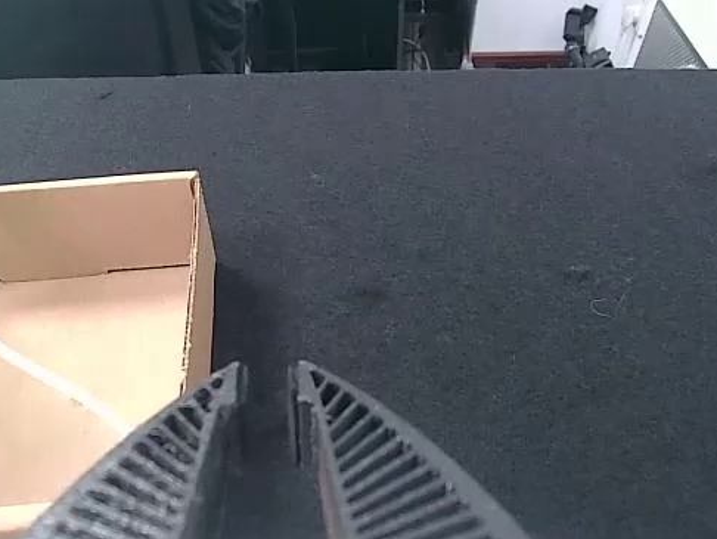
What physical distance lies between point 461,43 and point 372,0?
247mm

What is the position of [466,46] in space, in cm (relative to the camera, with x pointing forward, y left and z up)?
(146.2, -23.0, 47.7)

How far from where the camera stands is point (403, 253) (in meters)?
0.288

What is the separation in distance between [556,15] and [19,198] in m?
1.308

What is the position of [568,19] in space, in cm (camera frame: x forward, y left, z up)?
(132.1, -39.9, 47.5)

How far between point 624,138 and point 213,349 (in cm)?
22.3

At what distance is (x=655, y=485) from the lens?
222 millimetres

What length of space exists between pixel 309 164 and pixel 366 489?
24.3cm

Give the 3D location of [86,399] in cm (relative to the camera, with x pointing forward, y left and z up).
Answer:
(23.6, 9.9, -4.7)

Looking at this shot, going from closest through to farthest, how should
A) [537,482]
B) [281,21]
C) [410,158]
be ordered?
[537,482], [410,158], [281,21]

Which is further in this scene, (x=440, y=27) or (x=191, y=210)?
(x=440, y=27)

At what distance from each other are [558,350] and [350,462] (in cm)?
16.9

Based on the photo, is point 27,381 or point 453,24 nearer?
point 27,381

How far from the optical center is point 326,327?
0.262m

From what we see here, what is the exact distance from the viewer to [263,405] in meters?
0.239

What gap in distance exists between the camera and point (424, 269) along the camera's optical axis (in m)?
0.282

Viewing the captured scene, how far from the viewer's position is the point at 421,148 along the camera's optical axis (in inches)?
13.14

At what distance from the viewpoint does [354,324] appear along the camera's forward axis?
0.263 m

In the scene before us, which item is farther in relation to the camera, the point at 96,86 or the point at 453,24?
the point at 453,24

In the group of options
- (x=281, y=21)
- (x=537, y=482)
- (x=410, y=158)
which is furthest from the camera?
(x=281, y=21)

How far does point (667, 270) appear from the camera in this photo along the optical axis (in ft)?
0.926

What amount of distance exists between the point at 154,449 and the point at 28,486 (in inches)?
5.63

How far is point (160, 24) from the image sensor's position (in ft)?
2.013
